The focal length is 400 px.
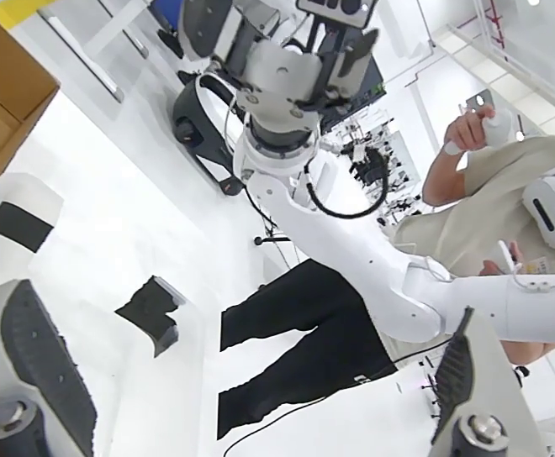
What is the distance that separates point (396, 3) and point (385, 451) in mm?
5694

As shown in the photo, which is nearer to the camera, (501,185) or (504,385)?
(504,385)

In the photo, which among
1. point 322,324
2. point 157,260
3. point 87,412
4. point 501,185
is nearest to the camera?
point 87,412

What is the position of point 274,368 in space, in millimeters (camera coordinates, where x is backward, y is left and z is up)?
(-1126, 7, -403)

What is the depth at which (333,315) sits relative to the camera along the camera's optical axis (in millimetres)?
1096

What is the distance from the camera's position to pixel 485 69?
5856mm

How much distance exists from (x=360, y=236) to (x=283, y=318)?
0.668 m

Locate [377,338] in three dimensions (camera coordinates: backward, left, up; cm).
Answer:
(-100.4, -25.3, -27.8)

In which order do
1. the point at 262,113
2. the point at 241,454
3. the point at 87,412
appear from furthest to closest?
the point at 241,454
the point at 262,113
the point at 87,412

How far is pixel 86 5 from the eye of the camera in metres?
2.285

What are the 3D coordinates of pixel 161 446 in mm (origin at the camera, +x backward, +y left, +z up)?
(-364, 115, -214)

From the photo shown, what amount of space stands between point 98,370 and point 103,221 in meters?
0.186

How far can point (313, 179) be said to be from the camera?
1.493 ft

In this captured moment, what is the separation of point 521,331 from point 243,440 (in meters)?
1.402

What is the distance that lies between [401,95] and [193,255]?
19.803ft

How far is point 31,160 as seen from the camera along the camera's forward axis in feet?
1.356

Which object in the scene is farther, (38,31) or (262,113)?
(38,31)

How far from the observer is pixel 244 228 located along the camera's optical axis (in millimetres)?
2747

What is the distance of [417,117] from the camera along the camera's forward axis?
19.256 feet

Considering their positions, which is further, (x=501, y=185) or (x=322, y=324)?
(x=322, y=324)

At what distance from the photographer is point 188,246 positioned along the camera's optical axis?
623mm

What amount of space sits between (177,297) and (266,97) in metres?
0.183

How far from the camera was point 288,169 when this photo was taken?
1.409 feet
